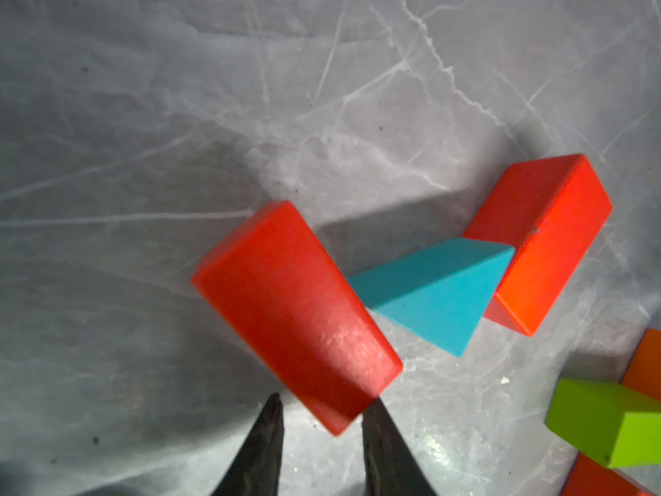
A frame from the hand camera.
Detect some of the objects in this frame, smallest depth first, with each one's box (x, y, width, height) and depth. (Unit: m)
1. blue triangular block: [349, 238, 165, 118]; 0.085 m
2. orange block: [463, 155, 150, 181]; 0.096 m

